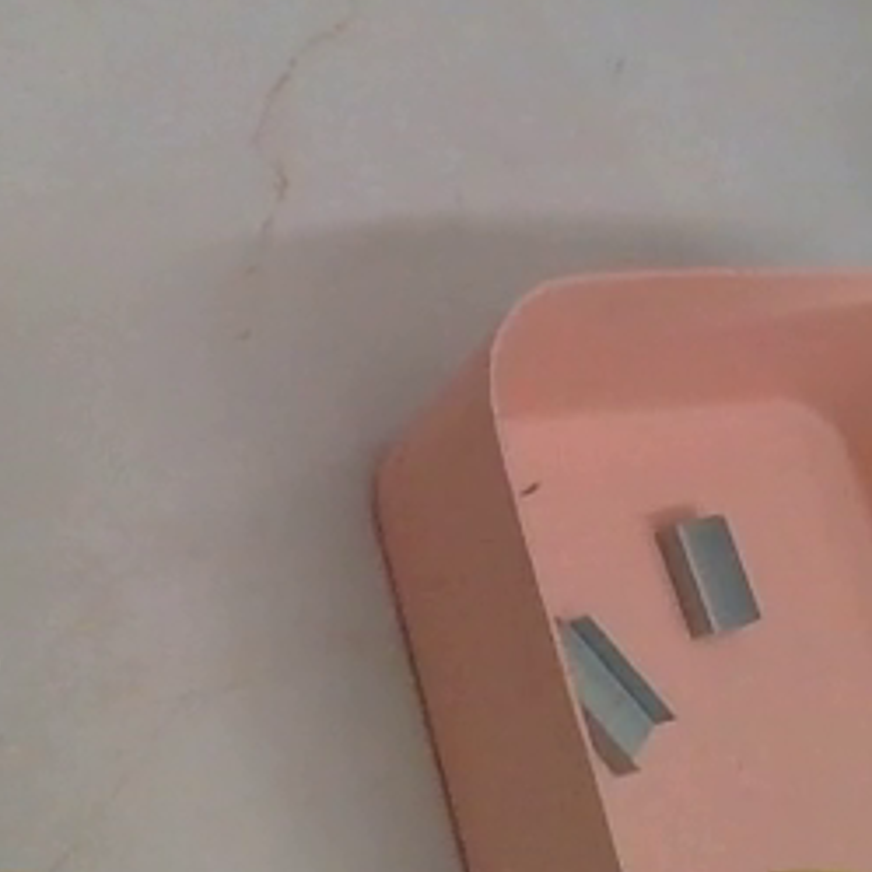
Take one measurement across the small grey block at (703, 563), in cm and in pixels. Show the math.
Real span ≈ 2.0 cm
Opposite edges: (688, 518), (726, 627)
Apparent span = √((726 - 688)² + (627 - 518)²) = 115 px
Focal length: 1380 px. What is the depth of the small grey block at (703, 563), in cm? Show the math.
Depth = focal length · real span / apparent span = 1380 · 2.0 / 115 = 24.0 cm
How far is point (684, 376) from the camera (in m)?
0.248
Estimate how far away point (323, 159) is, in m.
0.241
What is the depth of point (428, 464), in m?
0.198
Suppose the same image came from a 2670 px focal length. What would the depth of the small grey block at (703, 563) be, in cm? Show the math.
Depth = focal length · real span / apparent span = 2670 · 2.0 / 115 = 46.4 cm
